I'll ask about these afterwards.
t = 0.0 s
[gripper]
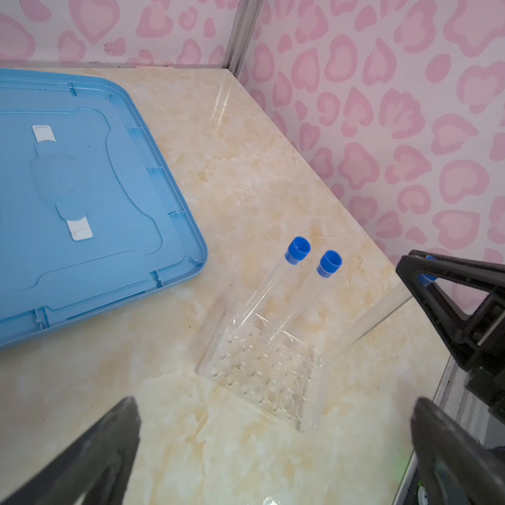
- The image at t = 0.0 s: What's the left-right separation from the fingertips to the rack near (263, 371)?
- Best guess: 0.8 centimetres to the left.
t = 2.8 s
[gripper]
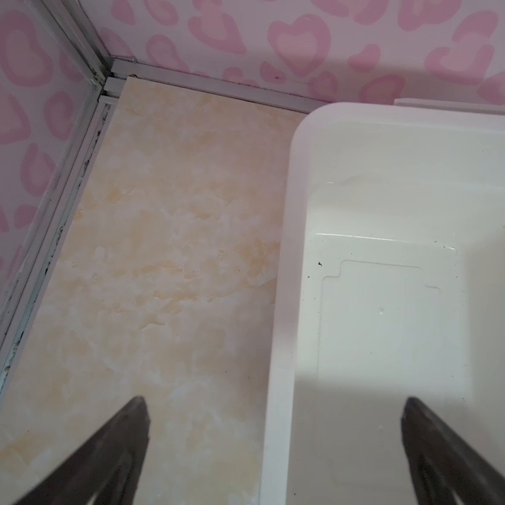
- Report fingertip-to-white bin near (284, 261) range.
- Approximately 7.9 centimetres.
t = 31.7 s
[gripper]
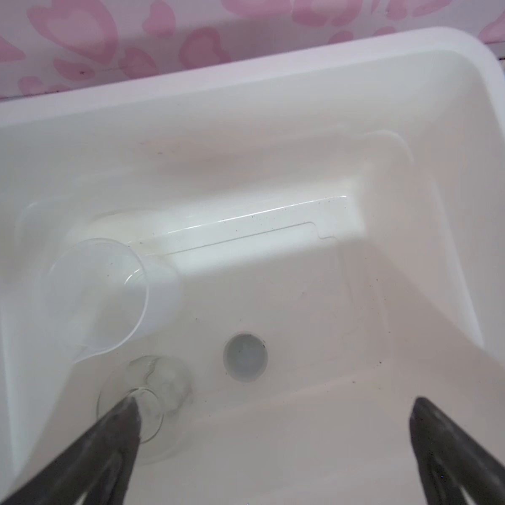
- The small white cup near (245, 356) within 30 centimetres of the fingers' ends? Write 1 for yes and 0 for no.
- 1
